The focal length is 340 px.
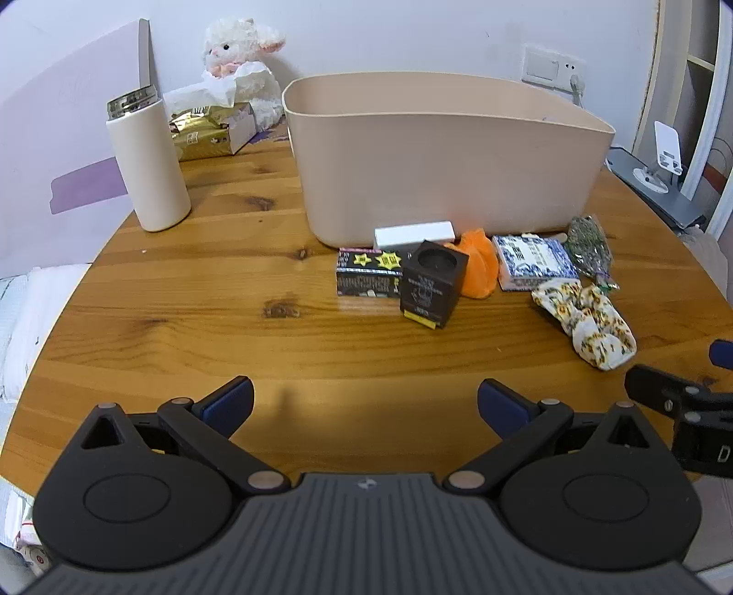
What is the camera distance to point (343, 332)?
229mm

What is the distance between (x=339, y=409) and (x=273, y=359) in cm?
5.7

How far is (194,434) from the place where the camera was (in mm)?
75

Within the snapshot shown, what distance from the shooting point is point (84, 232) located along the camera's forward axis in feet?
2.120

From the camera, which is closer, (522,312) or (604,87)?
(522,312)

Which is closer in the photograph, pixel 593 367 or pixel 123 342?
pixel 593 367

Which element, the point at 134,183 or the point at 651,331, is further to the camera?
the point at 134,183

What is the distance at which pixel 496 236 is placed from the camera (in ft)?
0.878

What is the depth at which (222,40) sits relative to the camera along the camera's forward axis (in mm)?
428

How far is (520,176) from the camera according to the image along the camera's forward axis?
240 millimetres

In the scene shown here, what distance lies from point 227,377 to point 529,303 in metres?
0.225

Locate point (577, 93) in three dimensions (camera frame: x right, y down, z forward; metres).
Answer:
(0.497, -0.482, 0.583)

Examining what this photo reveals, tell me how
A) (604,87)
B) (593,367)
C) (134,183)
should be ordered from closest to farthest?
(593,367) < (134,183) < (604,87)

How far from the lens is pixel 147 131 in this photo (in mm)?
250

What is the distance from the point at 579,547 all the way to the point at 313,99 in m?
0.417

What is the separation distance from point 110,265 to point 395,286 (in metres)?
0.301

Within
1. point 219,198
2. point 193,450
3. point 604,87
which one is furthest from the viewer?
point 604,87

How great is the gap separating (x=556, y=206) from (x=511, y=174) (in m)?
0.072

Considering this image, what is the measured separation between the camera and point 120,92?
1.553 feet

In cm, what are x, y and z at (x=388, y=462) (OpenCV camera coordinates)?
(1.1, 8.7, 16.5)

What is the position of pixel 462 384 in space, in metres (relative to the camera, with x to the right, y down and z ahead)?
(0.058, 0.053, 0.198)

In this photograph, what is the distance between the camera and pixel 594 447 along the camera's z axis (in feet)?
0.203

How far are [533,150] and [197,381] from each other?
292 mm
